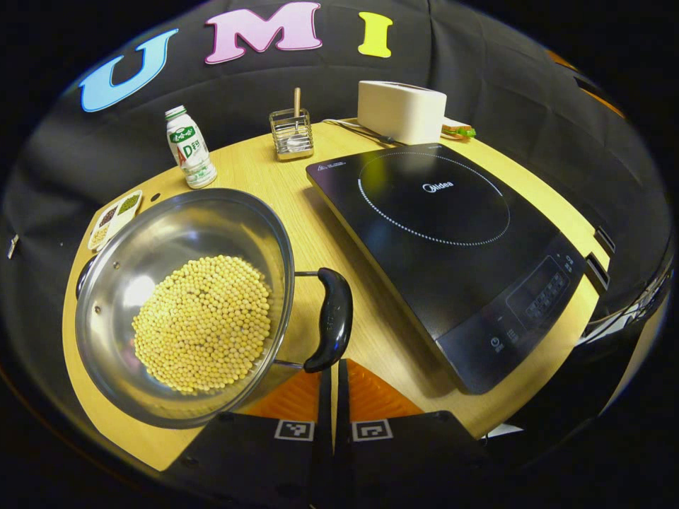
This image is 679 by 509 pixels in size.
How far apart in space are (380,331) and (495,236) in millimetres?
165

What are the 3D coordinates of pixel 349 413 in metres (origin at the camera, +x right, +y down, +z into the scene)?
(0.005, 0.077, 0.074)

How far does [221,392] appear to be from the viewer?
0.141 meters

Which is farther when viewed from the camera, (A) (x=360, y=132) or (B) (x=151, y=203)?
(A) (x=360, y=132)

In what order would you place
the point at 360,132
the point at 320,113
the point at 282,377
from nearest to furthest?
the point at 282,377 < the point at 360,132 < the point at 320,113

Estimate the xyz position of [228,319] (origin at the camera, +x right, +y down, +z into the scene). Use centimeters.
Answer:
(-10.9, 7.2, 19.5)

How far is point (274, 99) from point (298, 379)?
29.64 inches

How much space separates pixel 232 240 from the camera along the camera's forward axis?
0.778ft

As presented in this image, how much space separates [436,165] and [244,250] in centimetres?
28.9

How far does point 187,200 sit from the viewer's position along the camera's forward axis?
22.2 centimetres

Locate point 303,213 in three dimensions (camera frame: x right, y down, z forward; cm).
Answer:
(-5.0, -6.5, 30.6)

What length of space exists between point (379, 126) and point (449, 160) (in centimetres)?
23.8

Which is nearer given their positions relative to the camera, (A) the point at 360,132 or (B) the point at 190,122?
(B) the point at 190,122

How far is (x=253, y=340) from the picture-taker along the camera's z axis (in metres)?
0.181

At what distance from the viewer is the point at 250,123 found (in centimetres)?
54.5

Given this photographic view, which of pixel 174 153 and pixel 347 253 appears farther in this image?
pixel 174 153

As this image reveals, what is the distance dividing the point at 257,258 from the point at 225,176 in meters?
0.296

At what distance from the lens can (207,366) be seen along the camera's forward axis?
16.0cm

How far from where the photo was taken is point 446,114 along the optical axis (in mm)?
560

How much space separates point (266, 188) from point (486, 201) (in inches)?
13.23

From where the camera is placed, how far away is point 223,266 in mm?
232

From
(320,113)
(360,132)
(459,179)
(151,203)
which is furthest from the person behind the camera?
(320,113)

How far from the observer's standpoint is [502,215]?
21.9 centimetres
